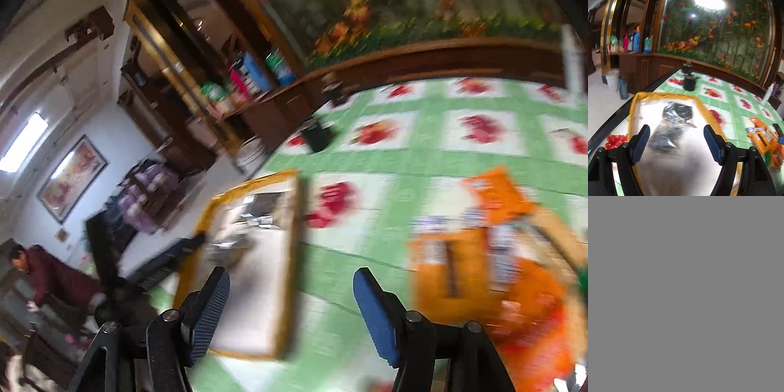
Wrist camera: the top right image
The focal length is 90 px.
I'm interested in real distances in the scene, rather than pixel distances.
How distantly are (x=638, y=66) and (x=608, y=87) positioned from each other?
98.2 cm

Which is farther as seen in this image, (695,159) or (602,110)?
(602,110)

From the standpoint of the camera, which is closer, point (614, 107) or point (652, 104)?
point (652, 104)

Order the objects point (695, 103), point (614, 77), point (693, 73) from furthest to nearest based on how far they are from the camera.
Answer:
point (614, 77), point (693, 73), point (695, 103)

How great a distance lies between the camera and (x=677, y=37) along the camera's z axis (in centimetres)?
114.1

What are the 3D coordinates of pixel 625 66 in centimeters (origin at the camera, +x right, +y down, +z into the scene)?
(-98.5, -53.6, 123.1)

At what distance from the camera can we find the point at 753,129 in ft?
0.834

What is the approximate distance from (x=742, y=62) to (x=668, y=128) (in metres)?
1.471

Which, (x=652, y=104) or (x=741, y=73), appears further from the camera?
(x=741, y=73)

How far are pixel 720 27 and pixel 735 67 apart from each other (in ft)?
2.055

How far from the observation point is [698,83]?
49.7cm

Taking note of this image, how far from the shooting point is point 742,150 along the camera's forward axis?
6.7 cm

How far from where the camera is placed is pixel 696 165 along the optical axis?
15.0cm

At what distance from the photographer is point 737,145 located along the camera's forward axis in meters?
0.210

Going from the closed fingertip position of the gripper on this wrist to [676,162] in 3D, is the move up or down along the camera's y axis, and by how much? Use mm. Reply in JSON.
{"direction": "down", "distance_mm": 86}

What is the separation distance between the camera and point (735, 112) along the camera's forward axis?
34.9 cm

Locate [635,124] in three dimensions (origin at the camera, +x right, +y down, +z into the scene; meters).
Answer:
(-0.115, 0.061, 0.185)

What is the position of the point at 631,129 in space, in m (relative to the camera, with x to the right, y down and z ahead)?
(-0.102, 0.059, 0.143)

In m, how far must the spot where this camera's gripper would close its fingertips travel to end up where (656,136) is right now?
0.089

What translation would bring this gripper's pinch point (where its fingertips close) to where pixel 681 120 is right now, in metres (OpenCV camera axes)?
(0.001, 0.016, 0.092)

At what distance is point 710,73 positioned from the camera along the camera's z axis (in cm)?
126.0

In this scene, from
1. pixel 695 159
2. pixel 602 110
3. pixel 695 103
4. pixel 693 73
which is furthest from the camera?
pixel 602 110

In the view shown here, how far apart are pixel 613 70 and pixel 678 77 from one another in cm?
173.3

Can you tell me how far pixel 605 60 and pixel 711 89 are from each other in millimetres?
2114

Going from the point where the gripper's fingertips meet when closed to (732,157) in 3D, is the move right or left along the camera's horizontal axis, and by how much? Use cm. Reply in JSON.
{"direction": "right", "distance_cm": 5.1}

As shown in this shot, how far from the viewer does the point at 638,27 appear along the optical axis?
1120mm

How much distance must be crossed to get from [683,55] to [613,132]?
130.2 centimetres
